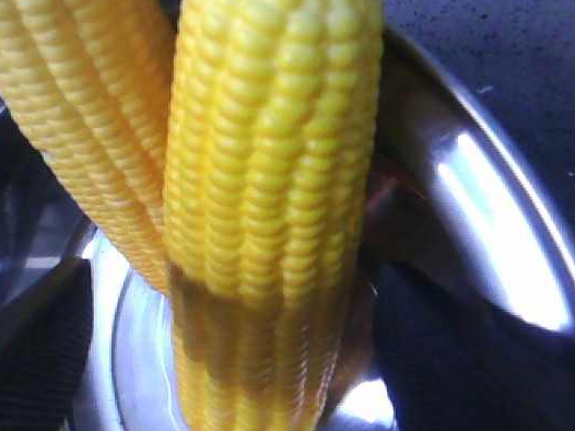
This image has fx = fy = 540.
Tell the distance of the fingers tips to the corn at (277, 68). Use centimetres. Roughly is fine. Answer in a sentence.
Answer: The corn at (277, 68) is located 6 centimetres from the end effector's fingertips.
